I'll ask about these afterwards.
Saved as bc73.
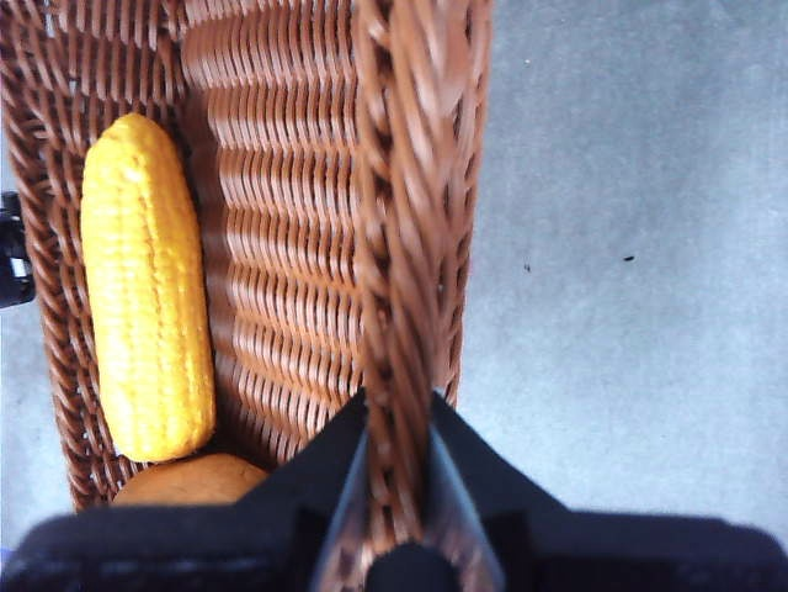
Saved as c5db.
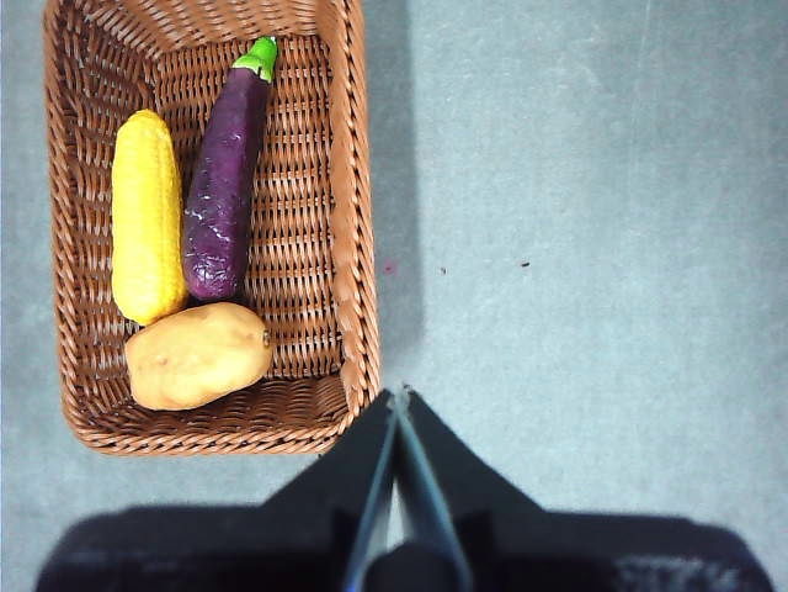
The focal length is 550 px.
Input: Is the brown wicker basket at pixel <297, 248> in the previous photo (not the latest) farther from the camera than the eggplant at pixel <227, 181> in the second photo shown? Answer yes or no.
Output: no
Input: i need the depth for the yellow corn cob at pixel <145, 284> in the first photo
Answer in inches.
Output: about 8.3 inches
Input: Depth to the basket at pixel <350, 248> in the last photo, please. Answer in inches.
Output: about 11.8 inches
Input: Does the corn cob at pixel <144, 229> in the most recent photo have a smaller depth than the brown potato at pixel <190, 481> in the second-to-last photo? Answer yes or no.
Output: no
